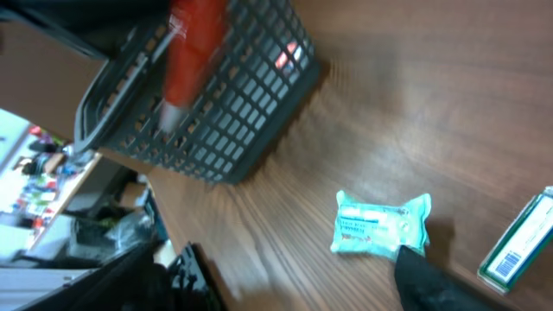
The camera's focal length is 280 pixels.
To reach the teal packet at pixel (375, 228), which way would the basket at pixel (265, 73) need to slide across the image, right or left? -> right
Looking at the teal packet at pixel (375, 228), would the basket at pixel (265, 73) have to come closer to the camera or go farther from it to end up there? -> closer
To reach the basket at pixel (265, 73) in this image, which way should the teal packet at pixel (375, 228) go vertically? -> up
